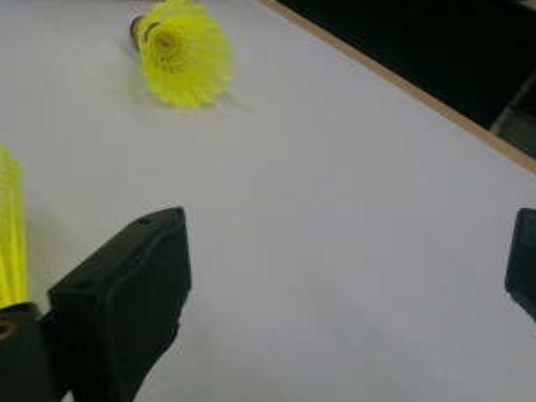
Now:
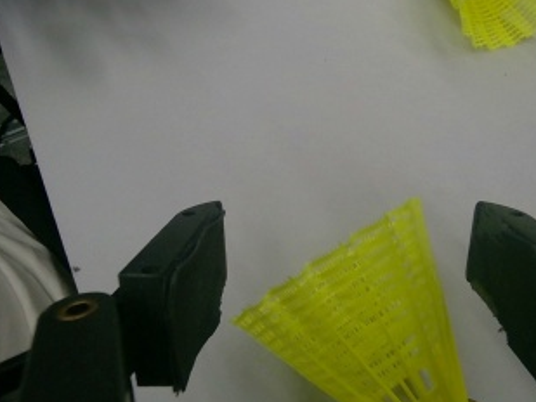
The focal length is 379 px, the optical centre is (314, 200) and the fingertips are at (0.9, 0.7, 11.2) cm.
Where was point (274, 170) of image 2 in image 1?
out of view
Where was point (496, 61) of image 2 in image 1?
[183, 117]
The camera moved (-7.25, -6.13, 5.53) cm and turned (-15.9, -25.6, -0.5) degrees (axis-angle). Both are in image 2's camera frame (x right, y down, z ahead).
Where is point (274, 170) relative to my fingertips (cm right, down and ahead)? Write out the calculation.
In image 1: out of view, so can't triangulate
Depth by eye ~ 16.7 cm
Right of the camera = (x - centre x) * depth / focal length = (274 - 314) * 16.7 / 379 = -1.8 cm
Down from the camera = (y - centre y) * depth / focal length = (170 - 200) * 16.7 / 379 = -1.3 cm
Offset = (right, down, depth) - fingertips = (-1.8, -1.3, 16.7) - (0.9, 0.7, 11.2) = (-2.7, -2.0, 5.5) cm
Would closing now pinch that exact spot? no
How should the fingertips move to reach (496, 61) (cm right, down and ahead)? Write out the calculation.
In image 1: (183, 117)
Lens distortion: small
Without the rotation = (183, 117) rotated by (15.9, 25.6, 0.5) degrees = (355, 2)
Disparity in x = 355 - 496 = -141 px
Pixels from centre = 355 - 314 = 41 px
Depth = (focal length * move right - pixels from centre * move ahead) / disparity = (379 * (-7.25) - 41 * 5.53) / (-141) = (-2747.75 - 226.73) / (-141) = -2974.48 / (-141) = 21.1 cm
Right of the camera = (x - centre x) * depth / focal length = (496 - 314) * 21.1 / 379 = 10.1 cm
Down from the camera = (y - centre y) * depth / focal length = (61 - 200) * 21.1 / 379 = -7.7 cm
Offset = (right, down, depth) - fingertips = (10.1, -7.7, 21.1) - (0.9, 0.7, 11.2) = (9.2, -8.4, 9.9) cm
Would closing now pinch that exact spot? no
